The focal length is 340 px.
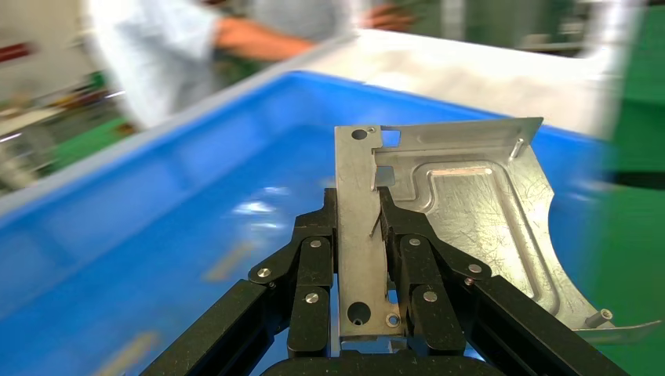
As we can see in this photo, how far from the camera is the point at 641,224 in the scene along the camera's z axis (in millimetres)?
616

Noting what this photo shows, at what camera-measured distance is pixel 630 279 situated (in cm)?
53.3

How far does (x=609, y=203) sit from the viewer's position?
674mm

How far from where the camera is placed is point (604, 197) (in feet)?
2.26

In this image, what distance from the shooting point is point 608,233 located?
61.2 cm

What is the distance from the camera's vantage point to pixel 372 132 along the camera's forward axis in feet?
0.61
